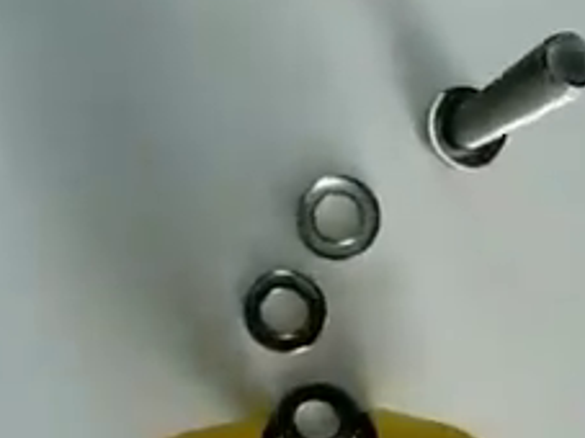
The real-world width of the small metal washer at (338, 186) is close to 2 centimeters.
The small metal washer at (338, 186) has a depth from the camera of 13 centimeters.
